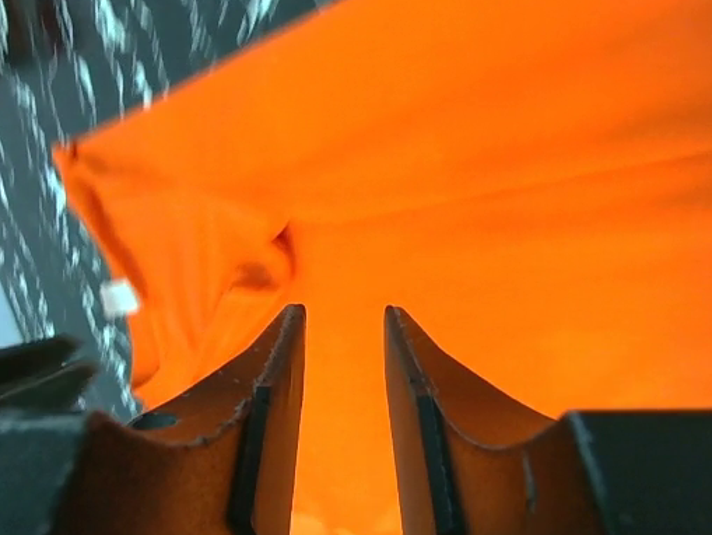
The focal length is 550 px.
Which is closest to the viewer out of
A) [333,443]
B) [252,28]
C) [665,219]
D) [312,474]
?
[665,219]

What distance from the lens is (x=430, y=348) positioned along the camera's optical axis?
113mm

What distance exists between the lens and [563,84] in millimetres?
192

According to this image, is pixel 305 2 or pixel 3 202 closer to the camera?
pixel 305 2

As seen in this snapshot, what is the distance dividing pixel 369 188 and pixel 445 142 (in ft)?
0.153

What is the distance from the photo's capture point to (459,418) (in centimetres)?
7.7

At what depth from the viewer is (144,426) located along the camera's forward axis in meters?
0.072

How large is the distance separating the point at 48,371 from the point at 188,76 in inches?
7.22

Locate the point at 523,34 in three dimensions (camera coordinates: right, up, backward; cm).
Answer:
(6.0, 8.4, -19.4)

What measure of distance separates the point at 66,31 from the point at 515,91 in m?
0.338

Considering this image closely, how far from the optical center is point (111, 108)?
0.380m

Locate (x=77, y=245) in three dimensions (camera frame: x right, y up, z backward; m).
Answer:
(-0.250, 0.020, -0.485)

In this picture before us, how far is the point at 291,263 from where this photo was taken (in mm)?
311

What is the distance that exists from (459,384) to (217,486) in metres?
0.050

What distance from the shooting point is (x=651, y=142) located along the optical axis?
0.183 metres

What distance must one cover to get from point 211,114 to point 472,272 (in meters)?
0.175

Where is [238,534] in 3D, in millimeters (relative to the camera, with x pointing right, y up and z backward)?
(-14, -32, -66)

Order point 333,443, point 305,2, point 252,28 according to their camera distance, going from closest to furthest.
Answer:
1. point 305,2
2. point 252,28
3. point 333,443

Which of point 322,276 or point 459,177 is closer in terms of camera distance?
point 459,177

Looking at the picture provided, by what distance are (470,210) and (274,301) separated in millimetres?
138

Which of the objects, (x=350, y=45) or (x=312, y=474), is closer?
(x=350, y=45)

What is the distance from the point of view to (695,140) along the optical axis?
0.175m

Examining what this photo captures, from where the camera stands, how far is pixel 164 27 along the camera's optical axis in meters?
0.318
